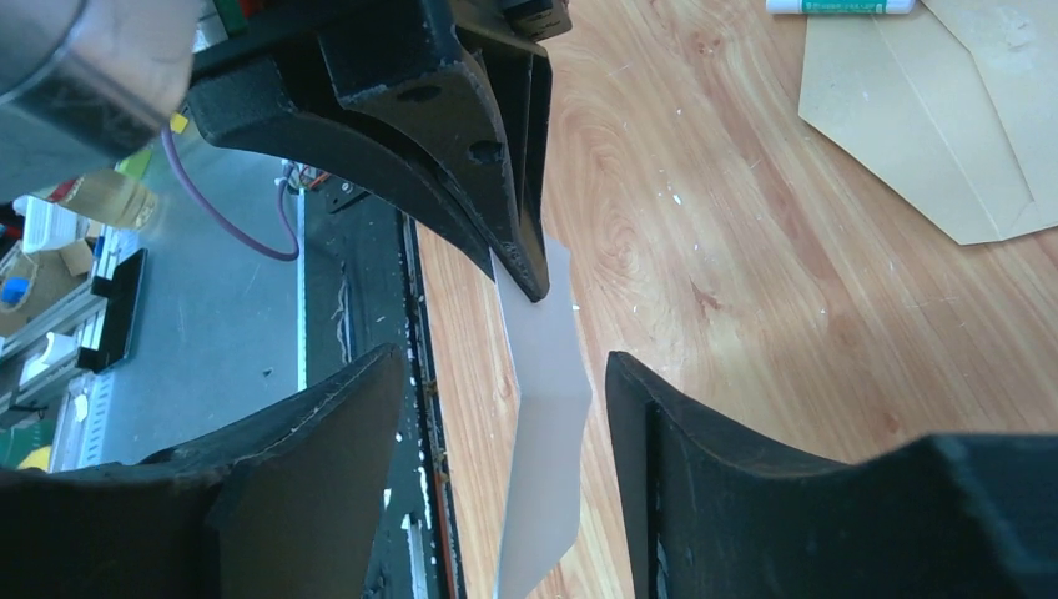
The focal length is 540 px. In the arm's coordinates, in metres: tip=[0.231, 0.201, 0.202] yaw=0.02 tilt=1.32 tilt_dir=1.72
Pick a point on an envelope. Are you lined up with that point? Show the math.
Envelope: pixel (931, 81)
Where the gripper would land, going straight down: (540, 380)
Error right in the image ≈ 0.171 m
Error up in the image ≈ 0.185 m
Image right, in the arm's axes = (cos(yaw), sin(yaw)) = (cos(0.02), sin(0.02)) = (1.000, 0.020)
Image up, in the arm's axes = (-sin(yaw), cos(yaw)) = (-0.020, 1.000)
Move = error right · image right + error up · image up = 0.171 · (1.000, 0.020) + 0.185 · (-0.020, 1.000) = (0.167, 0.188) m
Goal = tip + move = (0.231, 0.201) + (0.167, 0.188) = (0.398, 0.389) m
Length of the move = √(0.167² + 0.188²) = 0.251 m
Lined up (within 0.02 m)? 0.251 ≥ 0.02, so no
